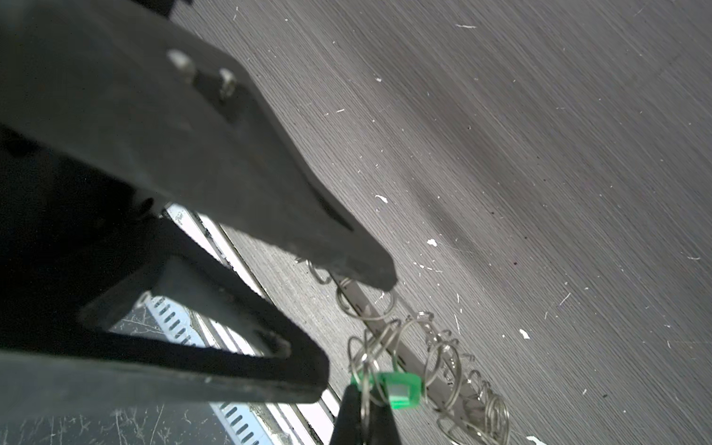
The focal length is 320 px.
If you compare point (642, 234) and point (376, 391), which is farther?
point (642, 234)

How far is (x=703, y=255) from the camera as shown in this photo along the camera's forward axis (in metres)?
0.324

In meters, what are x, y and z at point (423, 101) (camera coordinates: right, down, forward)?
(0.080, -0.134, 0.372)

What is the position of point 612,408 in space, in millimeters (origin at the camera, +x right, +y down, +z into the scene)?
(274, 186, 331)

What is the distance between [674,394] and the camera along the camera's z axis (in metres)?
0.323

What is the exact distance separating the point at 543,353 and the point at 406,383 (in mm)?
330

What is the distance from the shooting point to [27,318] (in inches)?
2.75

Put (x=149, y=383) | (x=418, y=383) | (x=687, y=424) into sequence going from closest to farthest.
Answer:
(x=149, y=383)
(x=418, y=383)
(x=687, y=424)

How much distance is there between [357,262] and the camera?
3.06 inches

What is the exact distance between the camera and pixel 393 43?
0.380m

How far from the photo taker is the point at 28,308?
0.235 feet

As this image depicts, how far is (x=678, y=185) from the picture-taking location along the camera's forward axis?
0.330 meters

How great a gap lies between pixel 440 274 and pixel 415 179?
0.107 m

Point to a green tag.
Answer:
(399, 389)

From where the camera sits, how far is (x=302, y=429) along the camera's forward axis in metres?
0.376

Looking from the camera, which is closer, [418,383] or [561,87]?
[418,383]

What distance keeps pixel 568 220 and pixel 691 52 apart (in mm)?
216

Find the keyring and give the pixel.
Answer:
(414, 359)

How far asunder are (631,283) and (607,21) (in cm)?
27.4
